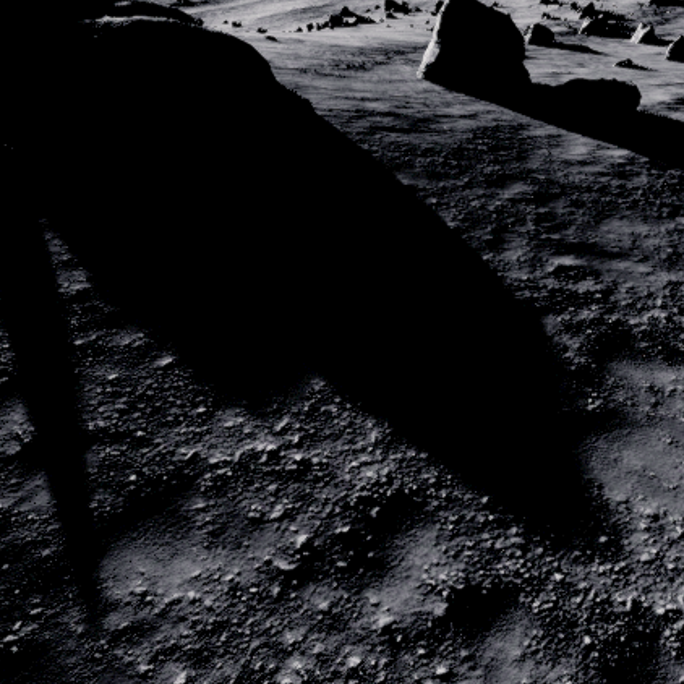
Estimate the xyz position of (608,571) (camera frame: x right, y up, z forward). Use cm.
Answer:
(237, -203, 446)

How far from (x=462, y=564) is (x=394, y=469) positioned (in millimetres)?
1106

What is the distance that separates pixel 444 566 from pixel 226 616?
1.85m

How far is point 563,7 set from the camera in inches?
1952

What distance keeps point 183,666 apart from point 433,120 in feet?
42.4

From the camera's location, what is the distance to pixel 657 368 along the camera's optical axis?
6407mm

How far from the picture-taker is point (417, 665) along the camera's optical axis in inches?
154

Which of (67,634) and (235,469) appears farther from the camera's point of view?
(235,469)

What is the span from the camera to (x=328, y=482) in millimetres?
5071

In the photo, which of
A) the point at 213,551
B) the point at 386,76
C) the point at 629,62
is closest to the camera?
the point at 213,551

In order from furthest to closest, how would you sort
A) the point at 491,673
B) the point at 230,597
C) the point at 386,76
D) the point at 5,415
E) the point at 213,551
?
the point at 386,76, the point at 5,415, the point at 213,551, the point at 230,597, the point at 491,673

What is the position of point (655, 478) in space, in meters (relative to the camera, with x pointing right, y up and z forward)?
(3.24, -1.41, 5.17)

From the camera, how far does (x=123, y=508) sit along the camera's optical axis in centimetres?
480

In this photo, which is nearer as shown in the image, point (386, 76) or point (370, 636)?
point (370, 636)

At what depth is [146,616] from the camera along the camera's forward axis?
413cm

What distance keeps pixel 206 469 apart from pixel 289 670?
195 centimetres

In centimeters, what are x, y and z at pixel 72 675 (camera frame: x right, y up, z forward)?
(-191, -237, 383)

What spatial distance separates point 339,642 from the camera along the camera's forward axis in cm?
402

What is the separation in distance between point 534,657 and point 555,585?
0.64m

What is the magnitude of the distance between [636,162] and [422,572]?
37.3 feet

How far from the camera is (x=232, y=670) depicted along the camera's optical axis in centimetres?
387

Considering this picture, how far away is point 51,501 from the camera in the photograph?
4.80 metres
